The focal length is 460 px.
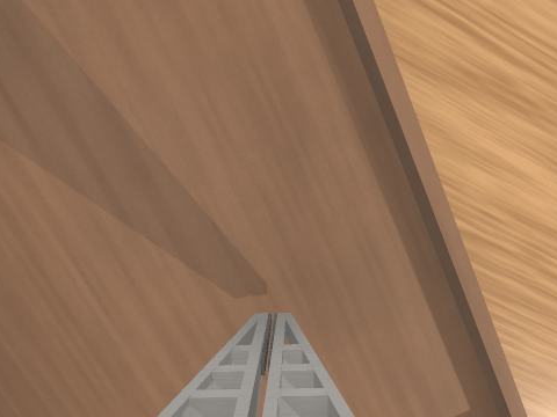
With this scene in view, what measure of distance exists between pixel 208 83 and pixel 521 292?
0.418ft

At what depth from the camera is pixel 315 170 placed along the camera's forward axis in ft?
0.470

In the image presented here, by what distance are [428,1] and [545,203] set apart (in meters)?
0.077

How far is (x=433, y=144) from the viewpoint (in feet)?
0.475

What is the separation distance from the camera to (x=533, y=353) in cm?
16.4

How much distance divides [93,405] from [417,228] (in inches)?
4.92

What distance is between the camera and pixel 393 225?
0.486ft

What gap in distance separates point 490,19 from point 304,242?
0.089 meters

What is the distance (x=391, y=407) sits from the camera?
0.541 feet

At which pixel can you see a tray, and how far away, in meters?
(193, 210), 0.146 meters

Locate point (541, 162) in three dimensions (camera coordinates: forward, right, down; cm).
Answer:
(14.7, 8.7, -1.5)

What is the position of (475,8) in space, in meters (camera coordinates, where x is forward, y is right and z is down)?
(0.135, 0.059, -0.060)

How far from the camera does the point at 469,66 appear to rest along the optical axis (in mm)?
139

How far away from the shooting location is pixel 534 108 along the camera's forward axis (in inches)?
5.61

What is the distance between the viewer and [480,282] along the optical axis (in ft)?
0.515
